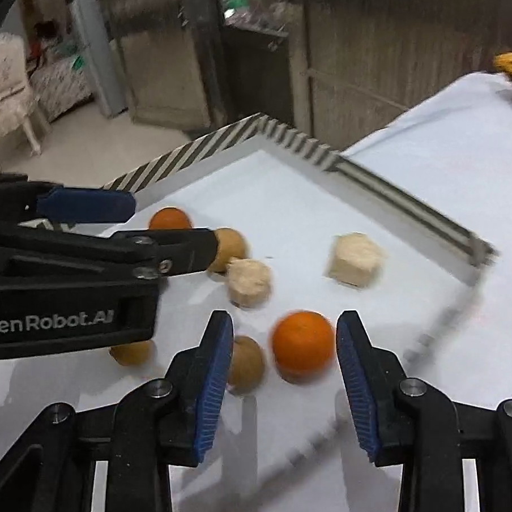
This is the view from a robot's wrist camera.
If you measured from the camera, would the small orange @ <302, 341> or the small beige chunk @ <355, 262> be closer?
Depth-wise, of the small orange @ <302, 341> and the small beige chunk @ <355, 262>, the nearer is the small orange.

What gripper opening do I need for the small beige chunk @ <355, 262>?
The span of the small beige chunk @ <355, 262> from edge to edge is 0.029 m.

